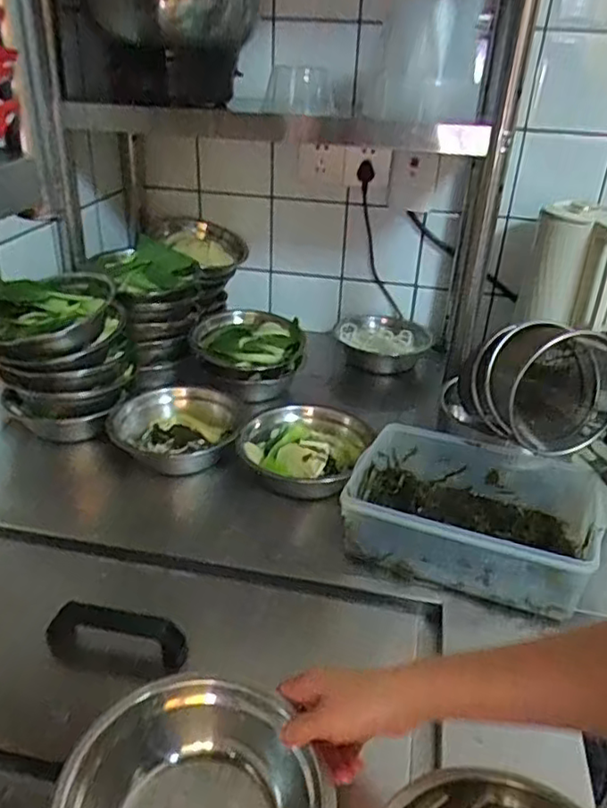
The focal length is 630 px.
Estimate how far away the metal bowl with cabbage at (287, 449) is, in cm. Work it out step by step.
Opposite edges: (236, 439), (374, 438)
Physical size ~ 19.1 cm
Size in pixels = sqrt((374 - 236)**2 + (439 - 438)**2) = 138 px
Distance from the camera = focal length * physical size / size in pixels = 630 * 19.1 / 138 = 87.2 cm
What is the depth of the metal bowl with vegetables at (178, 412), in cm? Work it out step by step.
Opposite edges: (105, 426), (239, 426)
Physical size ~ 19.3 cm
Size in pixels = 239 - 105 = 134 px
Distance from the camera = focal length * physical size / size in pixels = 630 * 19.3 / 134 = 90.7 cm
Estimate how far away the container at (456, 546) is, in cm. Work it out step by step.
Opposite edges: (346, 482), (601, 555)
Physical size ~ 31.9 cm
Size in pixels = sqrt((601 - 346)**2 + (555 - 482)**2) = 265 px
Distance from the camera = focal length * physical size / size in pixels = 630 * 31.9 / 265 = 75.8 cm
